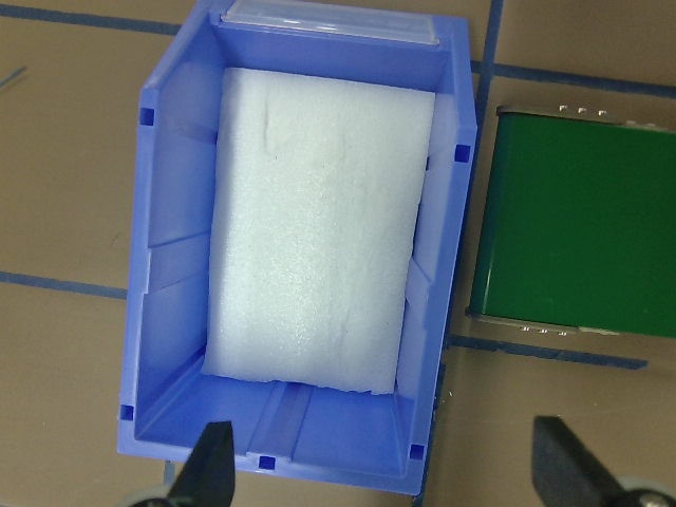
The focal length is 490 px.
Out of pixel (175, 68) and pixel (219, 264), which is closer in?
pixel (175, 68)
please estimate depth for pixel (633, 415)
approximately 17.7 inches
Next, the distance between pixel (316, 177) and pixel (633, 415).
approximately 14.3 inches
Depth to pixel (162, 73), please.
approximately 12.3 inches
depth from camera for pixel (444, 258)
approximately 12.4 inches
